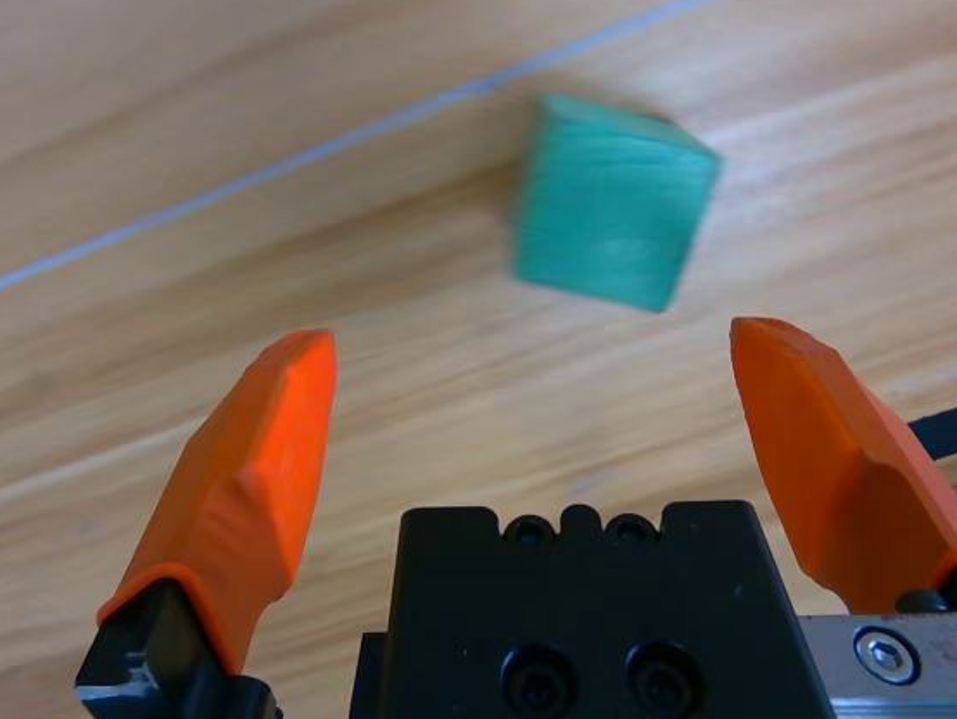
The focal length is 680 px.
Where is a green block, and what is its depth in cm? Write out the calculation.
Pixel: (612, 203)
Endpoints: (521, 182), (699, 225)
Apparent size = √((699 - 521)² + (225 - 182)²) = 183 px
Physical size ≈ 4.5 cm
Distance = focal length · physical size / apparent size = 680 · 4.5 / 183 = 16.7 cm
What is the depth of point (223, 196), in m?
0.206
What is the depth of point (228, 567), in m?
0.089
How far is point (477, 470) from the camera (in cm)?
24.7
